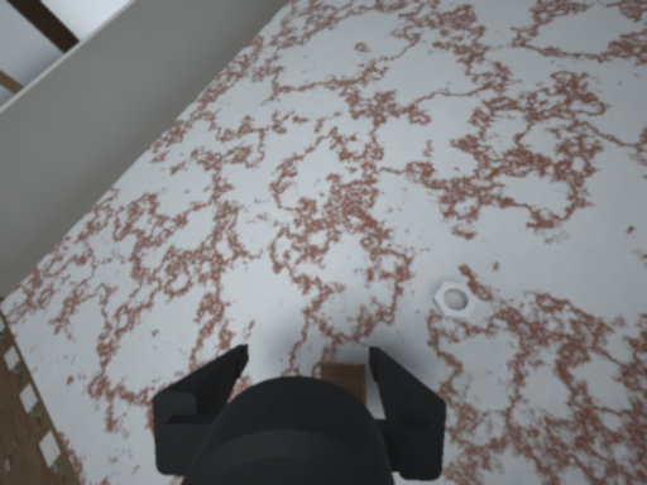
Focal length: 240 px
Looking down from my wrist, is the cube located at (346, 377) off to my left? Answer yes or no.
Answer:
no
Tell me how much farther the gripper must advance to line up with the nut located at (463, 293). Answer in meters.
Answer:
Something like 0.015 m.
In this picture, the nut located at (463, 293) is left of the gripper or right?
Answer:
Hmm, right.
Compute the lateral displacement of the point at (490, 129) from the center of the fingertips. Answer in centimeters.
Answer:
Probably 18.3 cm right.
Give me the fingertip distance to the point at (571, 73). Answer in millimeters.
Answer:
Approximately 380 mm.
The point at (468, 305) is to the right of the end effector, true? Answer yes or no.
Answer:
yes
